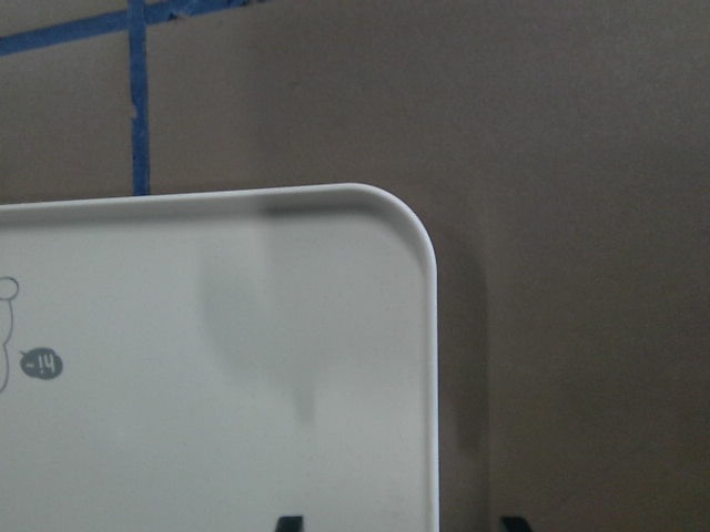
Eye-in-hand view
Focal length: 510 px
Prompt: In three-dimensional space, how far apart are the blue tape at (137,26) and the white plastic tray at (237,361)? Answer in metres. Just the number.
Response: 0.167

